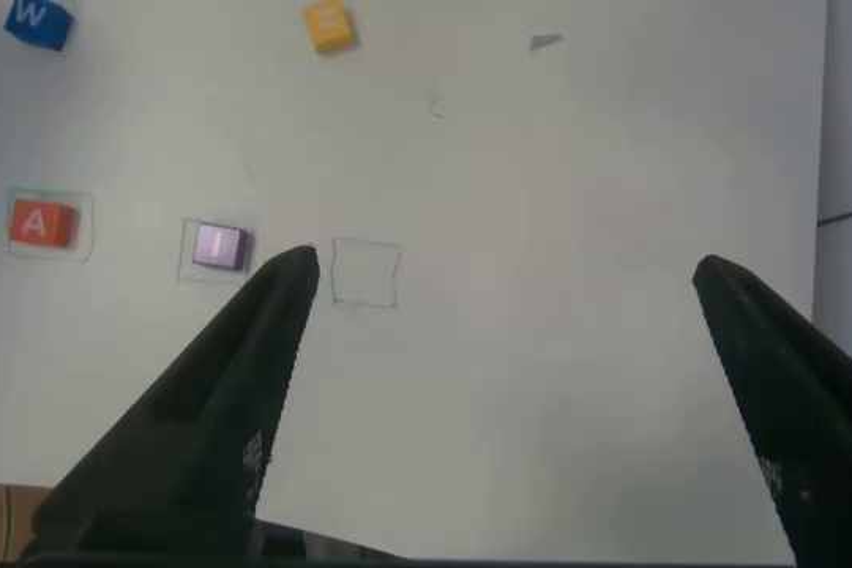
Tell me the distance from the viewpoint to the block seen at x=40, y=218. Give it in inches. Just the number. 13.9
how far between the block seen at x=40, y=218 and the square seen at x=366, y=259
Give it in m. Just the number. 0.225
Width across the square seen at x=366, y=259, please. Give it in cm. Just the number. 4.7
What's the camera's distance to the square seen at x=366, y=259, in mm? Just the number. 385
